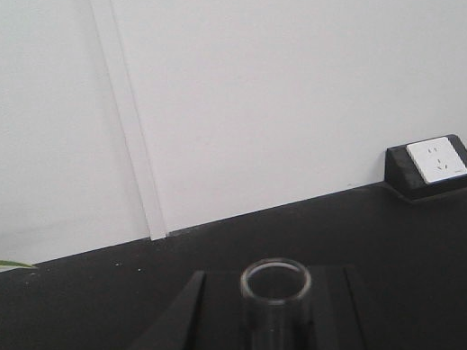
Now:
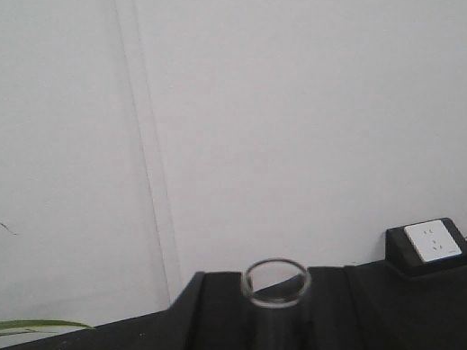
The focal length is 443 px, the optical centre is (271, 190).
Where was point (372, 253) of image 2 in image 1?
[370, 173]
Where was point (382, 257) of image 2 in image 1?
[381, 179]
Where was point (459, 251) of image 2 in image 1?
[465, 171]
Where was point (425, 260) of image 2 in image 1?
[428, 181]
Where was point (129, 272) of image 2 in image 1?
[98, 198]
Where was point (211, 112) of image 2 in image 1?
[183, 6]
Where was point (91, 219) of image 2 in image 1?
[48, 137]
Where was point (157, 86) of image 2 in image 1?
out of view
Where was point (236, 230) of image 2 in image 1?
[219, 151]
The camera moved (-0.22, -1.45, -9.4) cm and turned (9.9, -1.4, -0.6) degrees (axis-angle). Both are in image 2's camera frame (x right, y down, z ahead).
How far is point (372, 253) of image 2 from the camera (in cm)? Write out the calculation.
Match in image 1: (370, 173)
Lens distortion: small
Corrected for the turn = (370, 173) rotated by (-9.9, 1.4, 0.6) degrees = (382, 251)
Parallax in x = 382 - 372 = 10 px
Pixels from centre = 382 - 271 = 111 px
Depth = (focal length * move right - pixels from centre * move ahead) / parallax = (443 * (-0.22) - 111 * (-9.4)) / 10 = (-97.46 - (-1043.4)) / 10 = 945.94 / 10 = 94.6 cm
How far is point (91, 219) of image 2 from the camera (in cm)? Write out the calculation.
Match in image 1: (48, 137)
Lens distortion: small
Corrected for the turn = (48, 137) rotated by (-9.9, 1.4, 0.6) degrees = (63, 212)
Parallax in x = 63 - 91 = -28 px
Pixels from centre = 63 - 271 = -208 px
Depth = (focal length * move right - pixels from centre * move ahead) / parallax = (443 * (-0.22) - (-208) * (-9.4)) / (-28) = (-97.46 - 1955.2) / (-28) = -2052.66 / (-28) = 73.3 cm
